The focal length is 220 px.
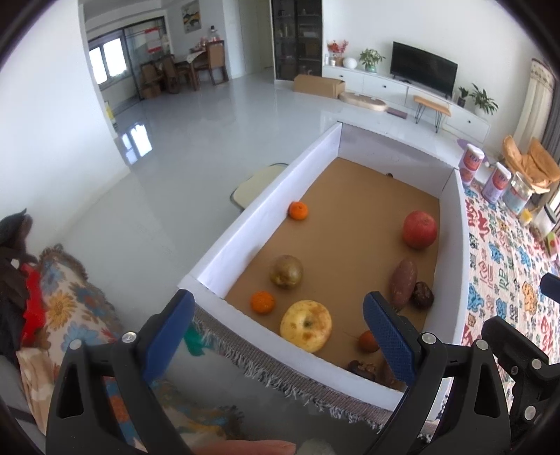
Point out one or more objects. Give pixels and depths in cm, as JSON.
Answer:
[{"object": "red apple", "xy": [419, 229], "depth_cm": 30.1}, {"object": "white-walled box", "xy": [252, 224], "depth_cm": 28.6}, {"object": "yellow apple", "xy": [305, 330], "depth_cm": 22.2}]

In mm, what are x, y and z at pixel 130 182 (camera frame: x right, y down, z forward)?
(-1218, -409, 1460)

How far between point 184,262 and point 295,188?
0.852 m

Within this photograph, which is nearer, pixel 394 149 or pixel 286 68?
pixel 394 149

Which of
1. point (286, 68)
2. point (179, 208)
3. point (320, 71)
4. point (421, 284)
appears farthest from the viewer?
point (286, 68)

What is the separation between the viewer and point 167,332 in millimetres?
72

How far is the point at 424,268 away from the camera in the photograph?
1.005 feet

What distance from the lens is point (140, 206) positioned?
1.279 meters

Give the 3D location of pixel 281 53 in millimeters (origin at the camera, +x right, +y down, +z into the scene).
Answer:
(70, -2581, 2343)

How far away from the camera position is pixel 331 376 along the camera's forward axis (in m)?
0.149

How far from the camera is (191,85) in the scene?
3.063m

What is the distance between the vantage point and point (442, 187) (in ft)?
1.253

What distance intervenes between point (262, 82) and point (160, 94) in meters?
2.246

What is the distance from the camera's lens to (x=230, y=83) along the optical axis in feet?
9.961

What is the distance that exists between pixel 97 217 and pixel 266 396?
1646mm

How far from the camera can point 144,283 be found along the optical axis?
3.078 feet

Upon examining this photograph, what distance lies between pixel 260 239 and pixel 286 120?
1908mm

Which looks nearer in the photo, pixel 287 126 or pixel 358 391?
pixel 358 391
